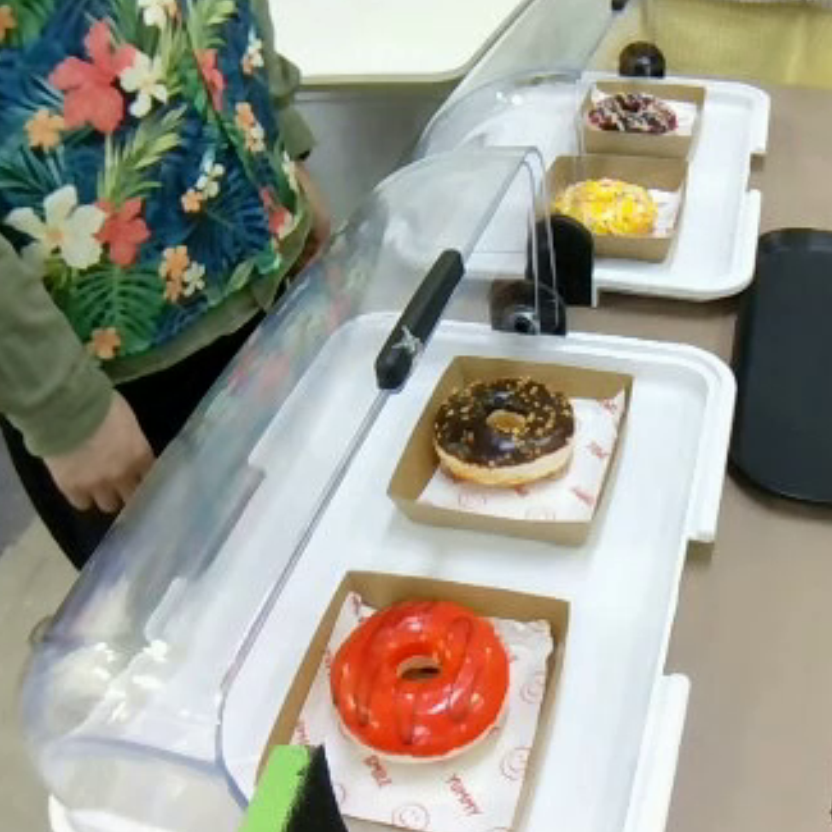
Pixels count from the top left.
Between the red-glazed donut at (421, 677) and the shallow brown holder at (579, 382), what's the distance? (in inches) 10.2 inches
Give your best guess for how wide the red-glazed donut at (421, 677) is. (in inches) 3.6 inches
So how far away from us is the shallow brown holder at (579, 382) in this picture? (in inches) 25.4 inches
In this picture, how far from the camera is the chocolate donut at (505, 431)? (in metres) 0.600 metres
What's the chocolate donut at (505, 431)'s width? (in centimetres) 9.1 centimetres
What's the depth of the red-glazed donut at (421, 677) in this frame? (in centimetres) 47.0 centimetres
